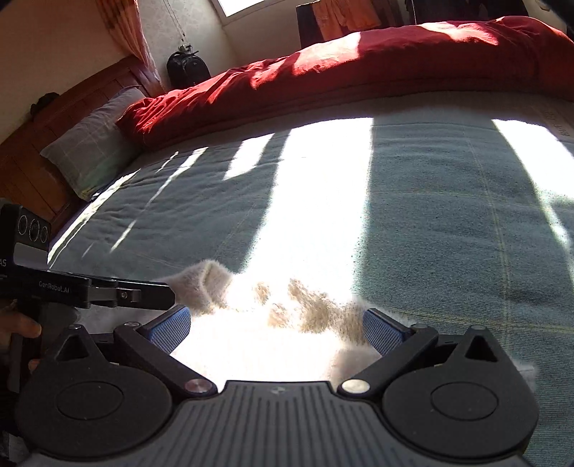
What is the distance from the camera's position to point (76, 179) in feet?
2.953

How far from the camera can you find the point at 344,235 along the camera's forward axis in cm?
27.1

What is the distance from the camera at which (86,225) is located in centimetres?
70.2

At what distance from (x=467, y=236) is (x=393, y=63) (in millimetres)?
485

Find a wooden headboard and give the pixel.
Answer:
[47, 119]

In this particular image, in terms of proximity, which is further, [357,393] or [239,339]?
[239,339]

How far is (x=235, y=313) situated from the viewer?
0.778 ft

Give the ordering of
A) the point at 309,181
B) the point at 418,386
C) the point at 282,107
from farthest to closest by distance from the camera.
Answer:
the point at 282,107 > the point at 309,181 > the point at 418,386

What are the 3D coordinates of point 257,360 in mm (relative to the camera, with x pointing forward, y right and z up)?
(186, -16, -85)

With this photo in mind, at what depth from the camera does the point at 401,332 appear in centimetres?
8.9

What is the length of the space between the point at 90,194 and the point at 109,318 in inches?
37.21

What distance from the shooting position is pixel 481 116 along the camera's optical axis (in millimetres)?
333

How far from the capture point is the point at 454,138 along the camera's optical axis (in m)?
0.317

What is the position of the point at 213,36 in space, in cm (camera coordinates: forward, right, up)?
(177.7, -57.9, 186.5)

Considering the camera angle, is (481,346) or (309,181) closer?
(481,346)

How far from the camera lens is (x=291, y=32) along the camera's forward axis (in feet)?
5.517

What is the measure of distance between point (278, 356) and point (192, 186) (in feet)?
1.471

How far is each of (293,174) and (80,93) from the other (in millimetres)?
1379
